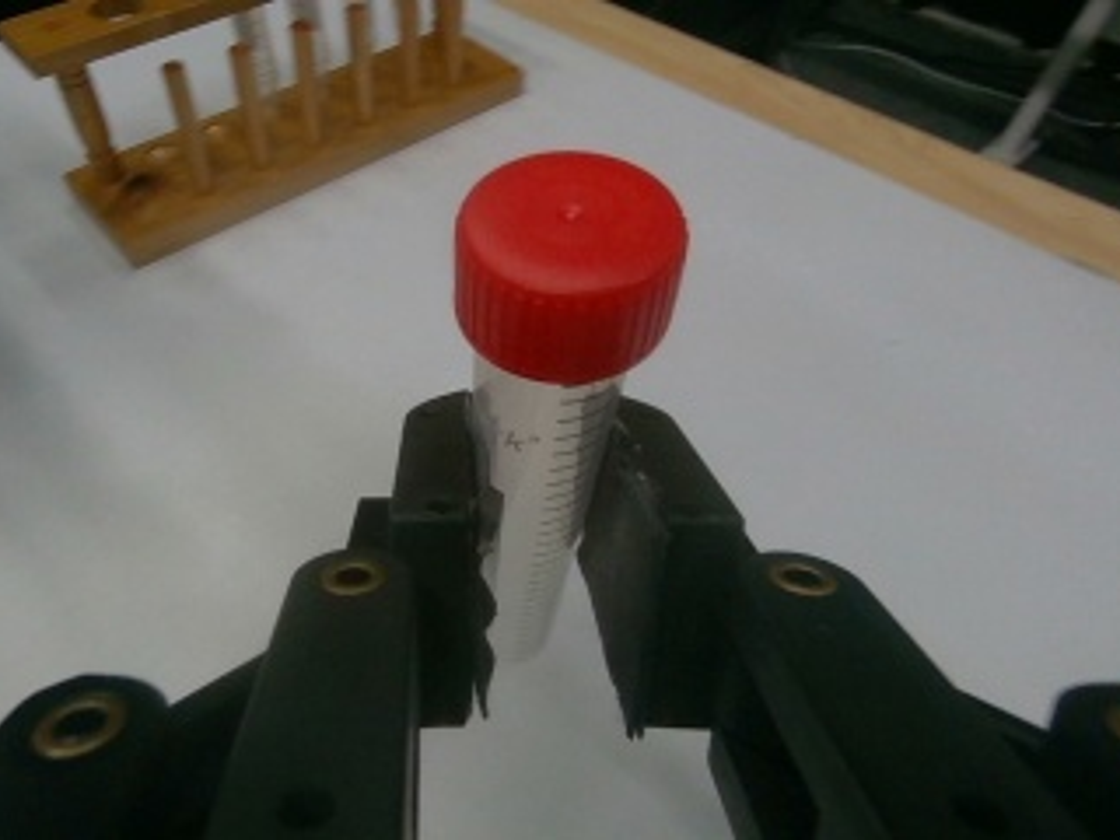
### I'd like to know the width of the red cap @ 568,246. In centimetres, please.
Approximately 1.8 centimetres

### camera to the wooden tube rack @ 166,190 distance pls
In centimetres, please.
Approximately 35.0 centimetres

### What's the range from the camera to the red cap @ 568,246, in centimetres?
Approximately 5.9 centimetres

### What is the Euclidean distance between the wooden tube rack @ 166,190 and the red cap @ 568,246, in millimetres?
Approximately 337 millimetres

